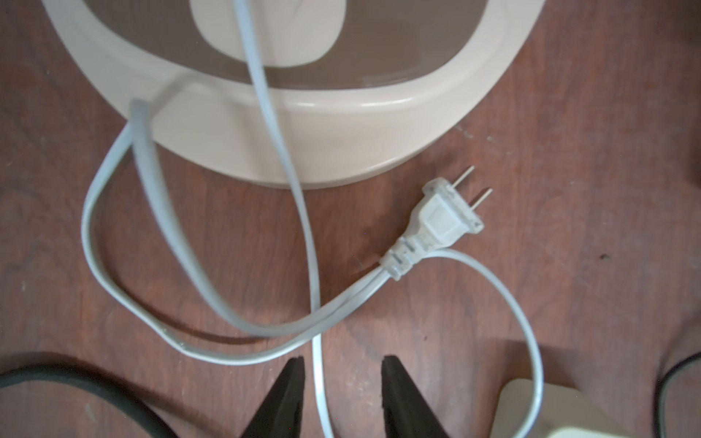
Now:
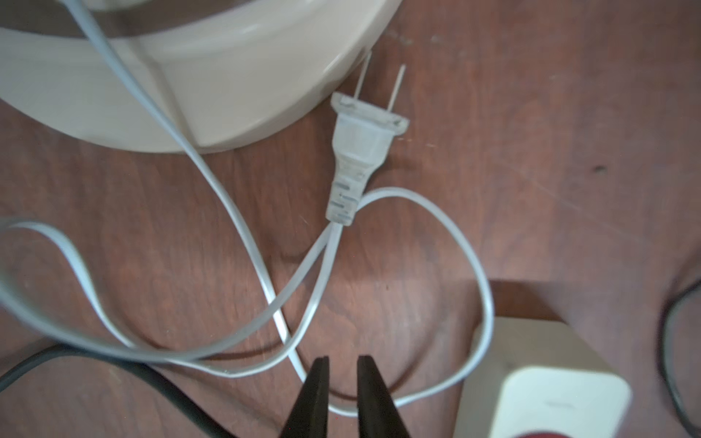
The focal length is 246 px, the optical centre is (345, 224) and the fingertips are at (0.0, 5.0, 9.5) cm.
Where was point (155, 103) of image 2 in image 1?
[284, 144]
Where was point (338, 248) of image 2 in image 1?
[379, 288]
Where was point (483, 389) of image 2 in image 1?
out of view
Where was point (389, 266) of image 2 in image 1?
[430, 317]
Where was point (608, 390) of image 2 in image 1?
out of view
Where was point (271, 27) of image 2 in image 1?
[384, 107]
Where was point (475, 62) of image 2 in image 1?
[517, 161]
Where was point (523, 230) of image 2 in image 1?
[546, 299]
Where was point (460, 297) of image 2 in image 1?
[491, 355]
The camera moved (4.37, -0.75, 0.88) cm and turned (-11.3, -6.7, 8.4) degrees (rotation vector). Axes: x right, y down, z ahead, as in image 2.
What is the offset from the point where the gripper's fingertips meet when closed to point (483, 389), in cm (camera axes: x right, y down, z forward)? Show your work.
Match in image 1: out of view, so can't triangulate
Estimated depth ≈ 11.1 cm
Right of the camera ≈ 6.3 cm
Down from the camera ≈ 7.0 cm
From the fingertips = (right, down, depth) − fingertips = (6.3, 7.0, 11.1) − (0.0, 5.0, 9.5) = (6.3, 2.0, 1.6) cm
Between the fingers? no
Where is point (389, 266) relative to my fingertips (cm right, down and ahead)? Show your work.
Match in image 1: (430, 317)
Lens distortion: small
Without the rotation = (430, 317) rotated by (11.3, 6.7, -8.4) degrees = (468, 253)
Disparity in x = 468 − 389 = 79 px
Pixels from centre = 468 − 345 = 123 px
Depth = (focal length × move right − pixels from centre × move ahead) ÷ disparity = (246 × 4.37 − 123 × 0.88) ÷ 79 = (1075.02 − 108.24) ÷ 79 = 966.78 ÷ 79 = 12.2 cm
Right of the camera = (x − centre x) × depth ÷ focal length = (389 − 345) × 12.2 ÷ 246 = 2.2 cm
Down from the camera = (y − centre y) × depth ÷ focal length = (266 − 224) × 12.2 ÷ 246 = 2.1 cm
From the fingertips = (right, down, depth) − fingertips = (2.2, 2.1, 12.2) − (0.0, 5.0, 9.5) = (2.2, -2.9, 2.7) cm
Between the fingers? no
